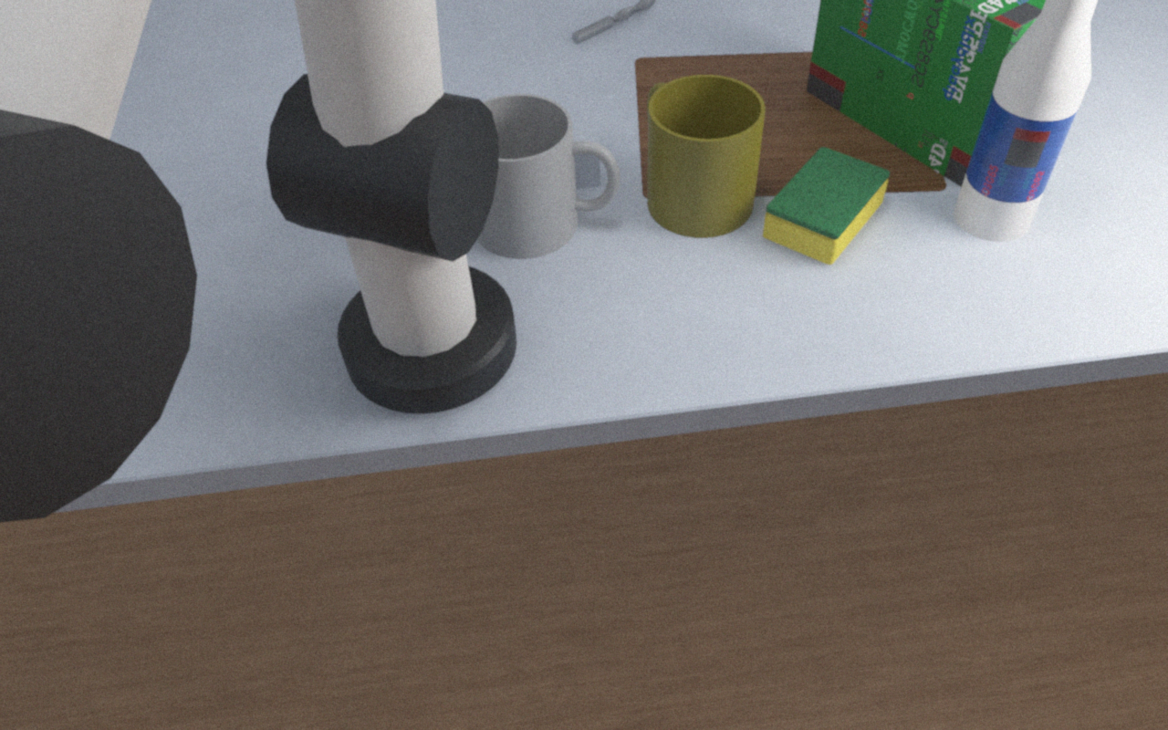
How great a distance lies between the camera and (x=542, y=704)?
1.331 meters

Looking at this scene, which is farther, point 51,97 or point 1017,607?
point 1017,607

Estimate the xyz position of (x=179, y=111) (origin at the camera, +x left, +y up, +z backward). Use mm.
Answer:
(400, 250, -935)

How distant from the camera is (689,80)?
0.767 meters

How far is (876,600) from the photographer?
55.68 inches

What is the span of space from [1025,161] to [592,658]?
939 millimetres

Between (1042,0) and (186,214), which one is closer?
(1042,0)

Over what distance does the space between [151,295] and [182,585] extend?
1.373 metres

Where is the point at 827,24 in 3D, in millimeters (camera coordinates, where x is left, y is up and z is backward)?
(-219, 306, -849)

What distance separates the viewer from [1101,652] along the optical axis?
4.423ft

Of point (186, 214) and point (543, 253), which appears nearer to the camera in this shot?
point (543, 253)

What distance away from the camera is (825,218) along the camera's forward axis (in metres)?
0.740

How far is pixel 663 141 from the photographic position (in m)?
0.728

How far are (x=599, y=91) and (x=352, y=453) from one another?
464 mm

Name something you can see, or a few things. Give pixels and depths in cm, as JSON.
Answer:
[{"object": "mug", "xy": [538, 181], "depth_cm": 71.9}]

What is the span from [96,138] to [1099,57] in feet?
3.201

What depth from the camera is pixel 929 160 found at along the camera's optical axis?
2.706 feet

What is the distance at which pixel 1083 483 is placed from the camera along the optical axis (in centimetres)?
153.5
